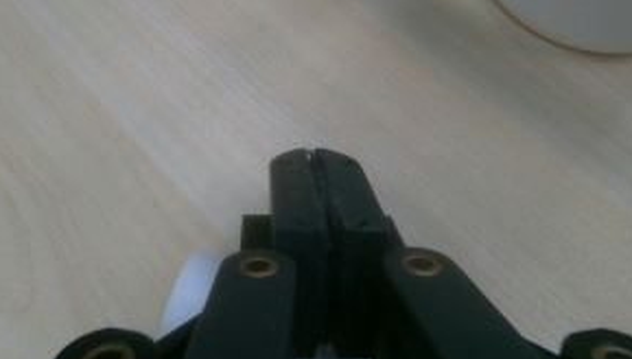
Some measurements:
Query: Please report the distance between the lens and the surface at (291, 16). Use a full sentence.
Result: Along the camera's viewing axis, the surface at (291, 16) is 15.2 cm out.
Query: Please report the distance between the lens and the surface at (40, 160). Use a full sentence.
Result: From where the picture was taken, the surface at (40, 160) is about 12.7 cm away.
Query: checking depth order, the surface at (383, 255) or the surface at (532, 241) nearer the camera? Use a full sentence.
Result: Comparing the surface at (383, 255) and the surface at (532, 241), the smaller distance from the camera belongs to the surface at (383, 255).
